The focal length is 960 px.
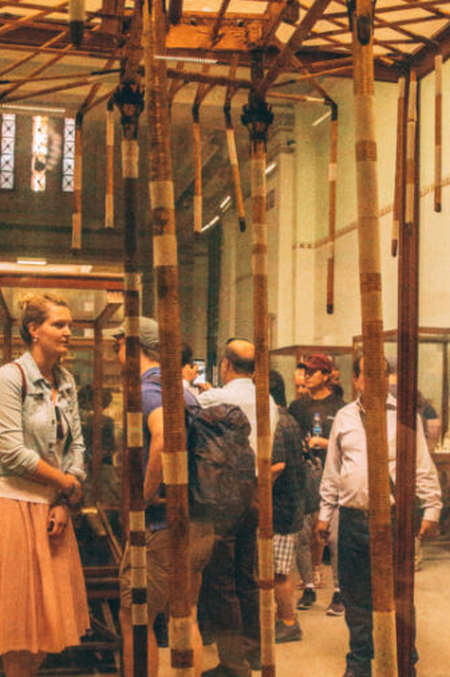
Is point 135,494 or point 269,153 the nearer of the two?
point 135,494

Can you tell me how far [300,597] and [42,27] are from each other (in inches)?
70.7

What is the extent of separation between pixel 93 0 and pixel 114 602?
164 centimetres

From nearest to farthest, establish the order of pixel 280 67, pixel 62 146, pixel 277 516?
1. pixel 280 67
2. pixel 62 146
3. pixel 277 516

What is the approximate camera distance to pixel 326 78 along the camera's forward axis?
8.09ft

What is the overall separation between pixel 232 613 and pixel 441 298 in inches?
41.0

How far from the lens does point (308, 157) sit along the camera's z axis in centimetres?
246

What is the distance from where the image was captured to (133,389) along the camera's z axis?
175cm

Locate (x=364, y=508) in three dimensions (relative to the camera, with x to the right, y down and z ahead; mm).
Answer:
(406, 494, 2739)

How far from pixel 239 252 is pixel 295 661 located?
1.34m

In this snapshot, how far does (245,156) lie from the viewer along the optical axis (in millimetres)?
2743

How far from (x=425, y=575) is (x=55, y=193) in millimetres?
1417

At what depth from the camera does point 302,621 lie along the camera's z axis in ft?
9.53

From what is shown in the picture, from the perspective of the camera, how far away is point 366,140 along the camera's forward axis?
3.68ft

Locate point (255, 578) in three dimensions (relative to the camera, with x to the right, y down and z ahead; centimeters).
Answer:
(8, 65, 258)

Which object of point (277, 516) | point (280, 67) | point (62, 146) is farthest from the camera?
point (277, 516)

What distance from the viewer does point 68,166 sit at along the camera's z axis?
95.2 inches

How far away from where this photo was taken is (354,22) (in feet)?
3.75

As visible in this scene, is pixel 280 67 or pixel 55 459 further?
pixel 55 459

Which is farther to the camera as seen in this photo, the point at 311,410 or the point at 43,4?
the point at 311,410

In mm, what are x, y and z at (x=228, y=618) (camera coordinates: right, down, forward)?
(9, 761, 2572)

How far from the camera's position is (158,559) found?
8.13 ft

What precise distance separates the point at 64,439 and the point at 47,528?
0.80ft
